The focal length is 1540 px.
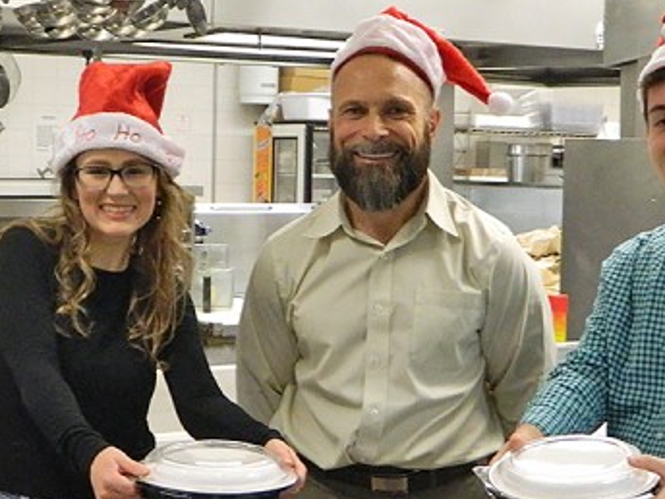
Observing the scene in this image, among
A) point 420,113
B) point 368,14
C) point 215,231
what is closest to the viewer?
point 420,113

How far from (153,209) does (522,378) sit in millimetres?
737

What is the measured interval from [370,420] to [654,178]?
7.94ft

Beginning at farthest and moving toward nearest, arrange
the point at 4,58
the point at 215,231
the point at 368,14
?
the point at 4,58 > the point at 215,231 > the point at 368,14

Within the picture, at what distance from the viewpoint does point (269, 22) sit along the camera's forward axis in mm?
5196

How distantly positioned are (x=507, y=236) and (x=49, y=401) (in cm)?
95

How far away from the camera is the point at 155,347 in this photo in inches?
100.0

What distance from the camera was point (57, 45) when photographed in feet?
19.7

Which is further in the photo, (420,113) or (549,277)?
(549,277)

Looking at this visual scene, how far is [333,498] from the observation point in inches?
106

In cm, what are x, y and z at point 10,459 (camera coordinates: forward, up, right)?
(246, -34, -52)

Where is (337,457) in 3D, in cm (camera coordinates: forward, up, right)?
(268, -36, 1)

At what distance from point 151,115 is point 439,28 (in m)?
3.08

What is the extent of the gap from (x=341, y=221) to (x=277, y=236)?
0.49 feet

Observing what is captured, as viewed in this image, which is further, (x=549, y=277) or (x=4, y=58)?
(x=4, y=58)

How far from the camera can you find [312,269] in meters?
2.79

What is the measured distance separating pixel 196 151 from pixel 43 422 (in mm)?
7842

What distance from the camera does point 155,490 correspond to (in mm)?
2275

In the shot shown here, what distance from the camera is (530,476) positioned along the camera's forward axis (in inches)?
82.6

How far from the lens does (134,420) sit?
8.36 ft

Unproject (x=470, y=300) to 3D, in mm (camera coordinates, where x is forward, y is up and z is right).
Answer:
(2738, -91, 246)

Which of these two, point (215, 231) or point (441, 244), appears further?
point (215, 231)

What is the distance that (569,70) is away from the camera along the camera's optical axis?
7.28 m
